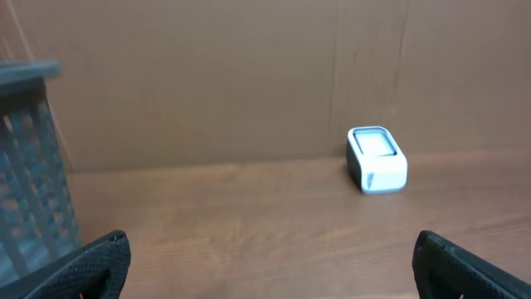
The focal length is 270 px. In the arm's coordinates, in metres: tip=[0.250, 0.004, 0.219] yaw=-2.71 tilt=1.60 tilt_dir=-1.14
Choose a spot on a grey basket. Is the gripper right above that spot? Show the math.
Grey basket: pixel (39, 232)
Going straight down, the gripper lands: below the image
Offset right in the image ~ -0.239 m
Offset up in the image ~ 0.141 m
Image right, in the arm's axes = (cos(yaw), sin(yaw)) = (cos(-2.71), sin(-2.71)) = (-0.908, -0.418)
Image up, in the arm's axes = (-sin(yaw), cos(yaw)) = (0.418, -0.908)
Move = offset right * image right + offset up * image up = -0.239 * (-0.908, -0.418) + 0.141 * (0.418, -0.908) = (0.276, -0.028) m
New position = tip + move = (0.250, 0.004) + (0.276, -0.028) = (0.526, -0.024) m
Distance to move = sqrt(0.276**2 + (-0.028)**2) = 0.277 m
Lined up (within 0.02 m)? 0.277 >= 0.02, so no
